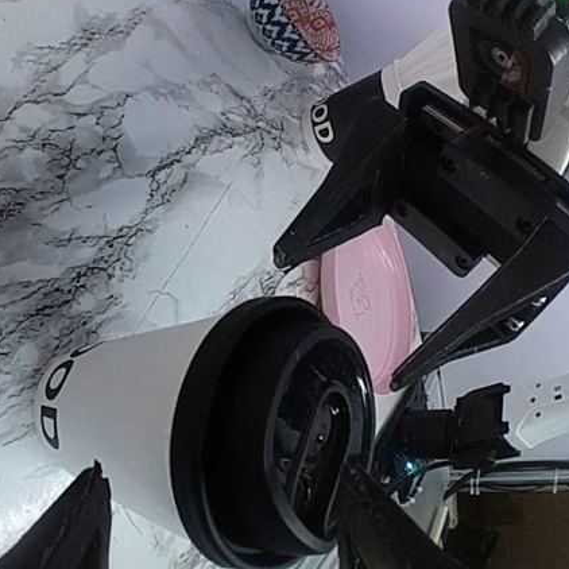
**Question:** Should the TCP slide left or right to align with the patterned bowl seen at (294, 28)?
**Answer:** right

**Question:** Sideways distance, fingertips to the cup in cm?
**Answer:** left 2.1

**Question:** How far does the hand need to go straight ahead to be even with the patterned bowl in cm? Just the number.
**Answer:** 32.3

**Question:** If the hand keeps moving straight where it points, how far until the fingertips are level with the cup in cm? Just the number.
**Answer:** 2.8

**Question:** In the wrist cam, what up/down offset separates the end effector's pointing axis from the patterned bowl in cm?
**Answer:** up 11.4

